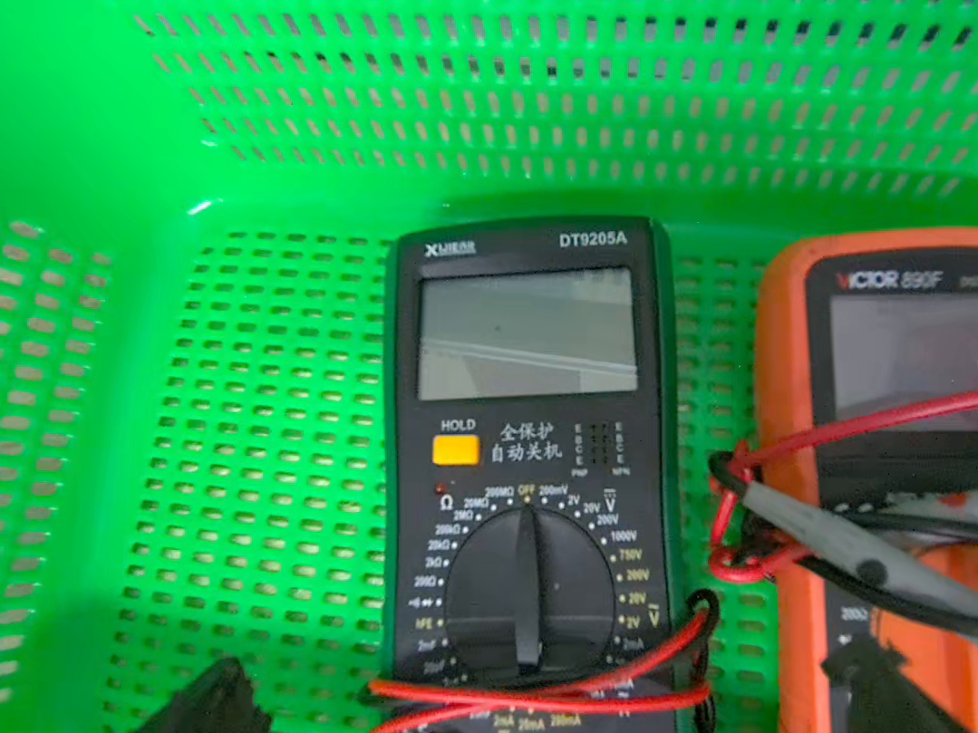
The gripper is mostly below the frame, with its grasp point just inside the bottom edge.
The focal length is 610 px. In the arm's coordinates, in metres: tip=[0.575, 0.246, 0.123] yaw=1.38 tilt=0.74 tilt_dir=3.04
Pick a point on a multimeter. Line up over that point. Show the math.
Multimeter: at (905, 314)
Where the gripper would land: (569, 636)
Error right in the image ≈ 0.086 m
Error up in the image ≈ 0.074 m
Image right, in the arm's axes = (cos(yaw), sin(yaw)) = (cos(1.38), sin(1.38)) = (0.190, 0.982)
Image up, in the arm's axes = (-sin(yaw), cos(yaw)) = (-0.982, 0.190)
Move = error right × image right + error up × image up = 0.086 × (0.190, 0.982) + 0.074 × (-0.982, 0.190) = (-0.056, 0.099) m
Goal = tip + move = (0.575, 0.246) + (-0.056, 0.099) = (0.519, 0.345) m
Length of the move = √((-0.056)² + 0.099²) = 0.114 m
Lined up before moving (within 0.02 m)? 0.114 ≥ 0.02, so no
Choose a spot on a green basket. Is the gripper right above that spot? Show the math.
Green basket: at (96, 121)
Where the gripper would land: (569, 636)
Error right in the image ≈ -0.143 m
Error up in the image ≈ 0.135 m
Image right, in the arm's axes = (cos(yaw), sin(yaw)) = (cos(1.38), sin(1.38)) = (0.190, 0.982)
Image up, in the arm's axes = (-sin(yaw), cos(yaw)) = (-0.982, 0.190)
Move = error right × image right + error up × image up = -0.143 × (0.190, 0.982) + 0.135 × (-0.982, 0.190) = (-0.160, -0.115) m
Goal = tip + move = (0.575, 0.246) + (-0.160, -0.115) = (0.415, 0.131) m
Length of the move = √((-0.160)² + (-0.115)²) = 0.197 m
Lined up (within 0.02 m)? 0.197 ≥ 0.02, so no
